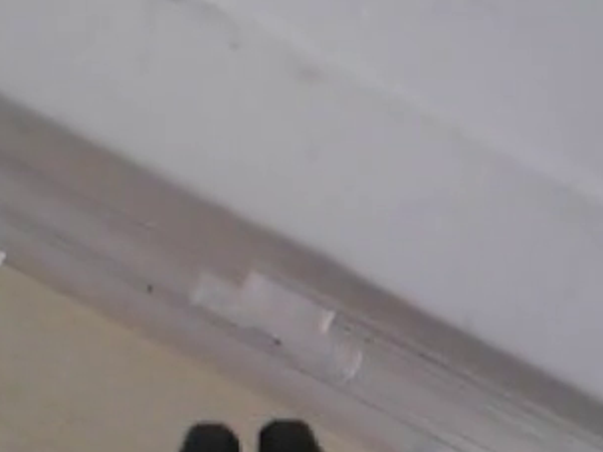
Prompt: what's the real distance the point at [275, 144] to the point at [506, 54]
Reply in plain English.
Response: Straight-line distance, the point at [275, 144] to the point at [506, 54]: 2.8 cm.

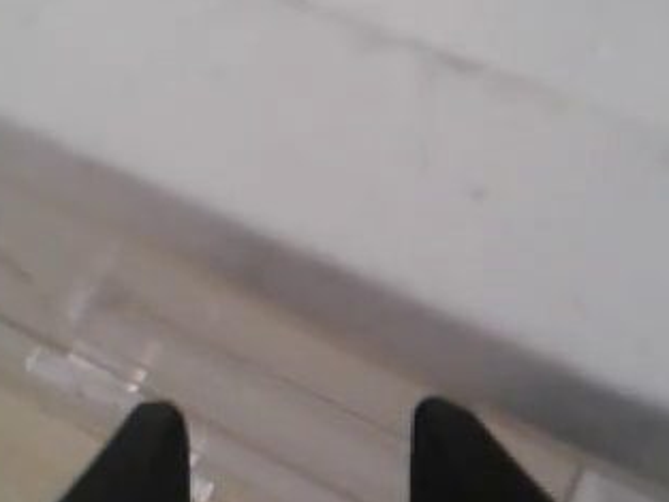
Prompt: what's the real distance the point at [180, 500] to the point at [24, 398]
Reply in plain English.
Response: Straight-line distance, the point at [180, 500] to the point at [24, 398]: 21.5 cm.

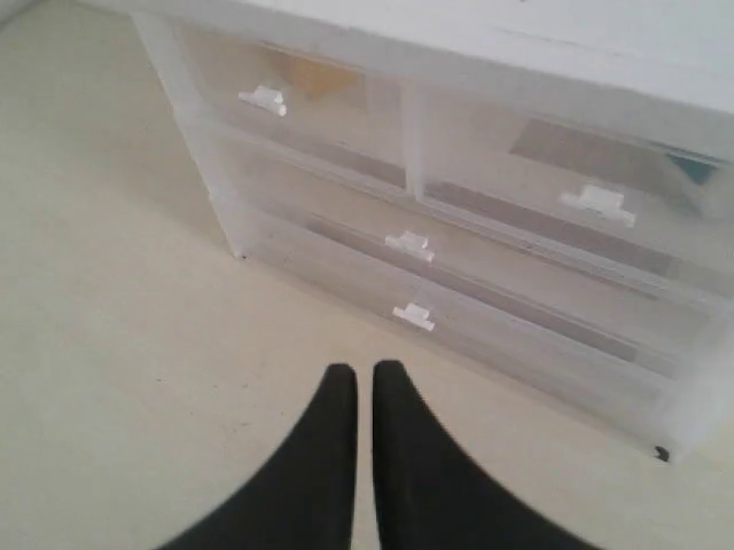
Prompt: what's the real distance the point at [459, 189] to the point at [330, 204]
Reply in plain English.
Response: Straight-line distance, the point at [459, 189] to the point at [330, 204]: 10.3 cm.

